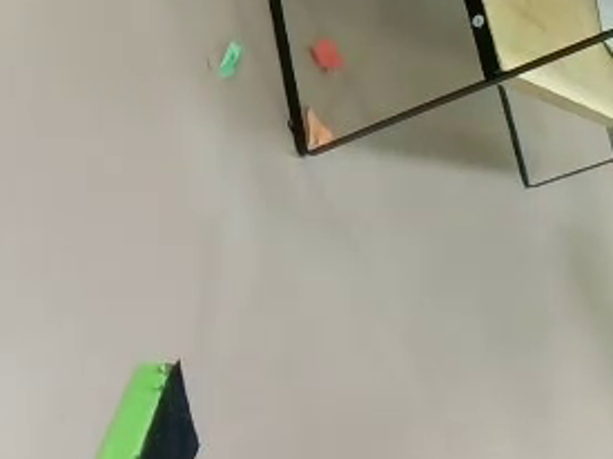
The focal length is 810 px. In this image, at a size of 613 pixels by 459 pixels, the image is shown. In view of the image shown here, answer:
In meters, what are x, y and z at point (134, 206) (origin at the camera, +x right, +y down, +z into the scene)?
(-0.093, -0.012, 0.433)

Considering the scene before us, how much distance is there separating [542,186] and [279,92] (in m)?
0.46

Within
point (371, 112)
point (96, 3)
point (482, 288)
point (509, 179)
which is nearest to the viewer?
point (96, 3)

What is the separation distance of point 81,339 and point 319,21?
35.2cm

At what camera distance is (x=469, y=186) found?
2.502 ft

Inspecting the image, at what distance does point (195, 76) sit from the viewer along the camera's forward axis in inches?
19.54

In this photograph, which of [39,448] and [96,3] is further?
[96,3]

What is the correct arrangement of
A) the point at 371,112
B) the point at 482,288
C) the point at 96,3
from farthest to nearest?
the point at 482,288, the point at 371,112, the point at 96,3

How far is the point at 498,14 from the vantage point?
1.578 feet

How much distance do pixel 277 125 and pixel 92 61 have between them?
0.510 feet

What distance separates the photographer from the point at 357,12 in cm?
68.1

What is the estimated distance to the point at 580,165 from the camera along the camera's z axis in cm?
105.3

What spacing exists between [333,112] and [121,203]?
0.766 ft

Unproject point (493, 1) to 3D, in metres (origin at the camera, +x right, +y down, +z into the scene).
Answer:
(0.117, -0.141, 0.479)

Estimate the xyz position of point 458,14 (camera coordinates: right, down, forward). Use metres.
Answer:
(0.166, -0.235, 0.853)

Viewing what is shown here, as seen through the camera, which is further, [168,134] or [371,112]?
[371,112]

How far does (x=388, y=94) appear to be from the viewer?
0.69 meters

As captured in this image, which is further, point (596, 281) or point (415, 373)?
point (596, 281)

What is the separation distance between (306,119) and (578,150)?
0.61m

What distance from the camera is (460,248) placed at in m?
0.71

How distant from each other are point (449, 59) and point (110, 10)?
0.44 metres

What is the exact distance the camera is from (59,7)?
0.42 meters

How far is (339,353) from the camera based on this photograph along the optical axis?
539mm
